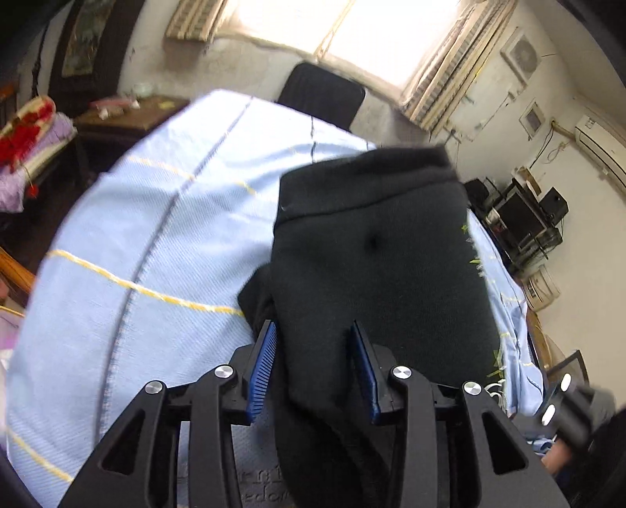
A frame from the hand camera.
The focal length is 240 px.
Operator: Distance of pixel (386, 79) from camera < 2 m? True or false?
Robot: true
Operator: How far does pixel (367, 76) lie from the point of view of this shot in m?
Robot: I'd say 1.002 m.
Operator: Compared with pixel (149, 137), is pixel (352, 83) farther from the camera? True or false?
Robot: true
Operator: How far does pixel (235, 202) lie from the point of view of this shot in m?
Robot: Roughly 0.242 m from the viewpoint.
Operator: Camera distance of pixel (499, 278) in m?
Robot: Estimated at 0.525 m.
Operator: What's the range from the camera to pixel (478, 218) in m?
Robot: About 1.251 m from the camera.
